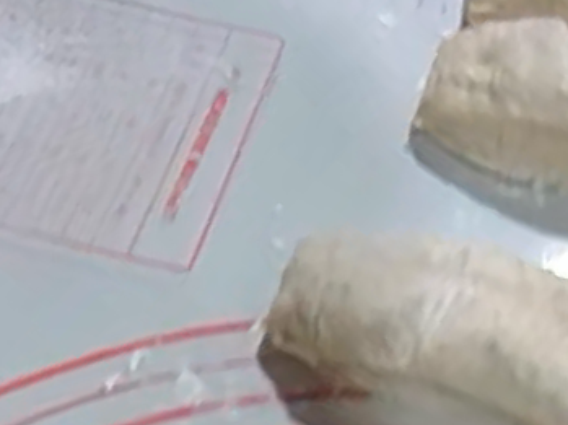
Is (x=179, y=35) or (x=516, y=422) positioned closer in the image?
(x=516, y=422)

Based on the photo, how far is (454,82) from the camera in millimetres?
357

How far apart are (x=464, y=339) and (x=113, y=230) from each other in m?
0.127

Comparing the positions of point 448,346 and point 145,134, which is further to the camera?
point 145,134

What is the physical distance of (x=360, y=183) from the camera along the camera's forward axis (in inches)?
14.13

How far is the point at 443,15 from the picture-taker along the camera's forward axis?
1.363ft

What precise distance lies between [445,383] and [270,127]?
125 mm

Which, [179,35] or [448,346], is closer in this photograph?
[448,346]

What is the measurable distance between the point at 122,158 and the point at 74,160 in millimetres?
16

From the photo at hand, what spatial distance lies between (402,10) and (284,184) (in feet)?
0.332

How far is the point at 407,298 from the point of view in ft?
0.956

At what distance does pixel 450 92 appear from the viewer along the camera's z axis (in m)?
0.357

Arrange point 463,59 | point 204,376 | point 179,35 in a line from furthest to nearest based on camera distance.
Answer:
point 179,35
point 463,59
point 204,376

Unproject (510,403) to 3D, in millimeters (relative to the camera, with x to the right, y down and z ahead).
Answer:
(61, 51, 283)

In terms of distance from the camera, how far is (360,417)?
12.19 inches

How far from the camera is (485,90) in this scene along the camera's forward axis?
0.347 metres

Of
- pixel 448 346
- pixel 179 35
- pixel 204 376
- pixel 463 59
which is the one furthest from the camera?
pixel 179 35

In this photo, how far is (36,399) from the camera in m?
0.320

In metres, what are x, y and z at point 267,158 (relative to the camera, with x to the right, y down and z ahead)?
(-0.005, -0.018, 0.366)

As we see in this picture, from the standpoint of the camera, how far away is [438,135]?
1.197ft

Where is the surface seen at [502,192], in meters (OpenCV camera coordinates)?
(0.074, -0.007, 0.359)

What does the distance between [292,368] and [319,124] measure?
101 mm
